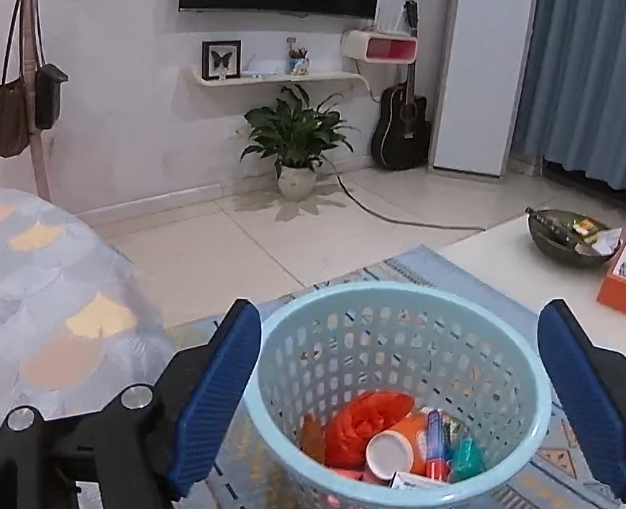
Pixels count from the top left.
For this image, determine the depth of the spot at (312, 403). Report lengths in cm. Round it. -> 50 cm
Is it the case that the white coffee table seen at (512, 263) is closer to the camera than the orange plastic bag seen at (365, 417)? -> No
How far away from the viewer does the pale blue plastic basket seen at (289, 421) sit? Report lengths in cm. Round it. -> 46 cm
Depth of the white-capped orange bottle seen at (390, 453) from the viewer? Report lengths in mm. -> 413 mm
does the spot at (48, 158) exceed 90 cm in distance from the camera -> Yes
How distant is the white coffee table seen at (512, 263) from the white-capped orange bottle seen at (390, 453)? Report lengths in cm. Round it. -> 72 cm
